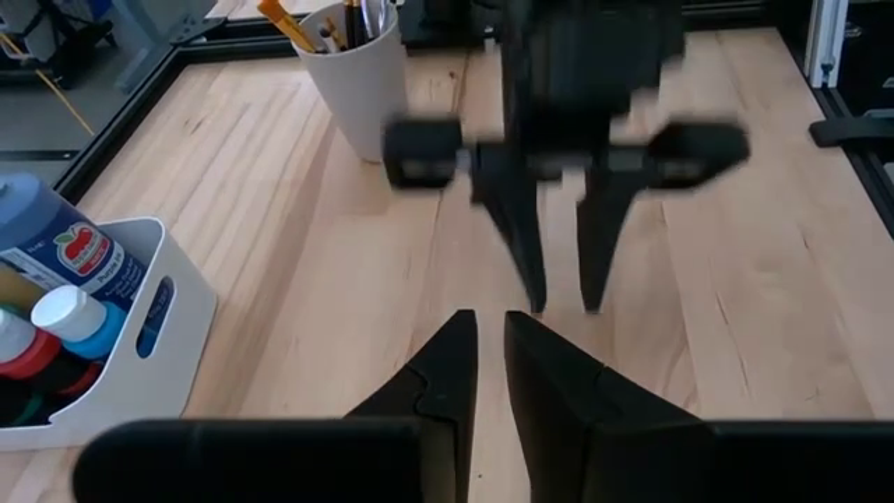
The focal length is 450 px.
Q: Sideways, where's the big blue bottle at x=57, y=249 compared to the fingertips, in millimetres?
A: 247 mm to the left
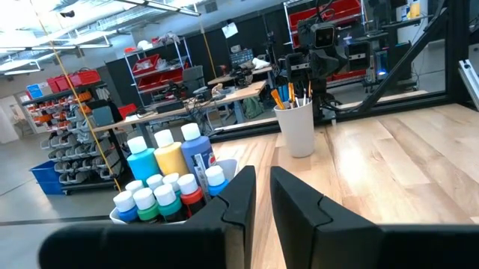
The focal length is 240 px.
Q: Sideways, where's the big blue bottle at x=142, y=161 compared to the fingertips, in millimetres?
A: 177 mm to the left
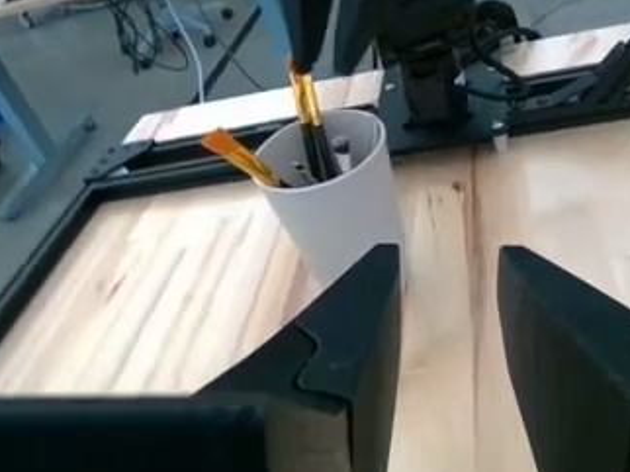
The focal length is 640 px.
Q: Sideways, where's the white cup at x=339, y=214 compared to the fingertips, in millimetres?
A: 43 mm to the left
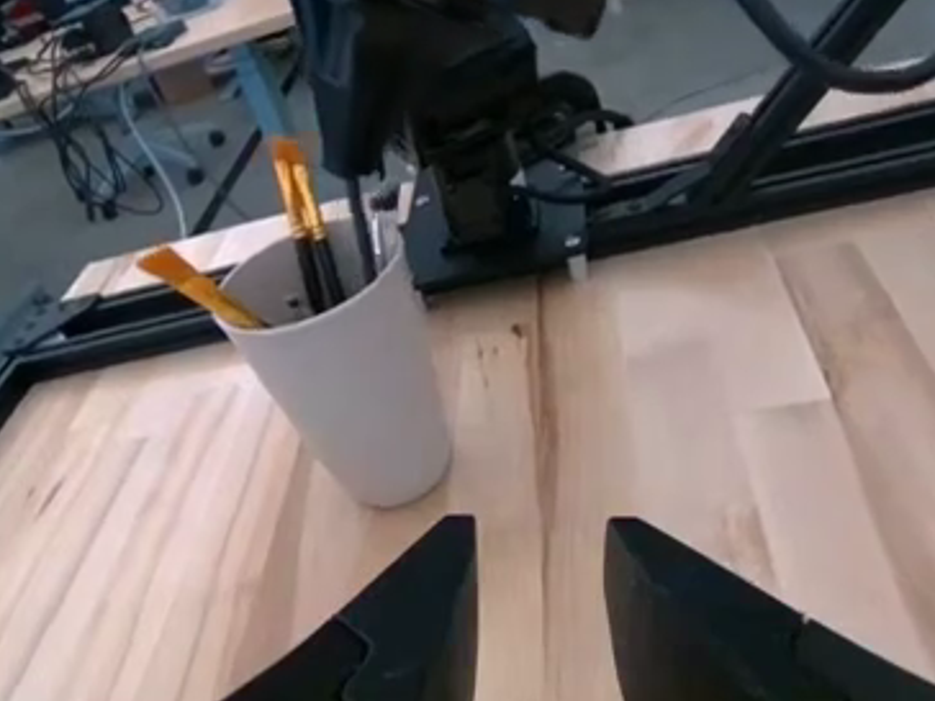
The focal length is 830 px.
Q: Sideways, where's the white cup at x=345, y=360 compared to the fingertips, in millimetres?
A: 62 mm to the left
